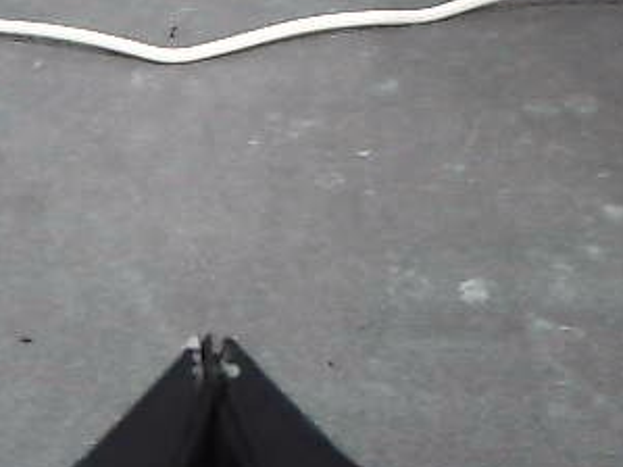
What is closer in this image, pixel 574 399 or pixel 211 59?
pixel 574 399

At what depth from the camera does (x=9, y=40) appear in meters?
0.497

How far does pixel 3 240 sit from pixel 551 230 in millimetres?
204

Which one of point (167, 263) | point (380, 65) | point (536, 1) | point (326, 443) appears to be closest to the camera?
point (326, 443)

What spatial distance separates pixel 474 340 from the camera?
1.014 ft

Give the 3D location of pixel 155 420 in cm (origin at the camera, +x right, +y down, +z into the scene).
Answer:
(-1.7, 2.1, 10.5)

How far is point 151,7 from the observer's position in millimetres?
532

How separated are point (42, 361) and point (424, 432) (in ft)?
0.396

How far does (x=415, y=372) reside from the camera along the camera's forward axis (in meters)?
0.298

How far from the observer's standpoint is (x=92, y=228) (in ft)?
1.175

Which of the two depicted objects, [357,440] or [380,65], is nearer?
[357,440]

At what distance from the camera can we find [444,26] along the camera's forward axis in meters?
0.505

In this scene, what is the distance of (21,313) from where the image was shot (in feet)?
1.045

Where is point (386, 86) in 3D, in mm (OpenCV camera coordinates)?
(35, -70, 450)

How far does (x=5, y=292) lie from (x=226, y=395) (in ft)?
0.772

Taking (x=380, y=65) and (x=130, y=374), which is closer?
(x=130, y=374)

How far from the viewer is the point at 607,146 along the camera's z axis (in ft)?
1.328

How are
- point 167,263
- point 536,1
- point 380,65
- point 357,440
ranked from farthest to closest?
point 536,1 → point 380,65 → point 167,263 → point 357,440

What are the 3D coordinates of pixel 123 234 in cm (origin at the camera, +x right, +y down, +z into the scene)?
(-7.1, 0.1, 35.5)

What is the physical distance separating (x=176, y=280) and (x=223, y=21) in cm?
22.5

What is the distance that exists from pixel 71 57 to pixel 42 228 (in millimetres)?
152

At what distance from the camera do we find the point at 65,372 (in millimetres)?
296

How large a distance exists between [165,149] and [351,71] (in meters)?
0.109
